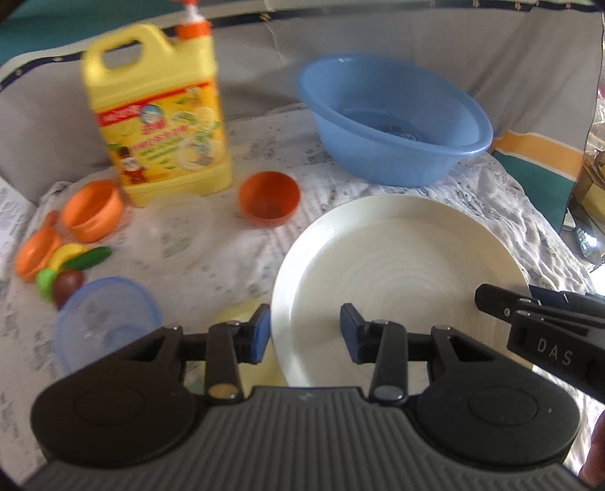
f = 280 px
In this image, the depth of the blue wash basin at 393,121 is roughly 44.3 cm.
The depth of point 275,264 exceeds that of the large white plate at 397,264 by 9.4 cm.
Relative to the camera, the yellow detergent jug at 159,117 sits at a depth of 24.7 cm.
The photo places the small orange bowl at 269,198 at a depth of 30.9 cm.
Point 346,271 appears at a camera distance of 17.6 cm.
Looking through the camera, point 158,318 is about 19.6 cm away.
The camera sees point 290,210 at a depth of 29.0 cm.
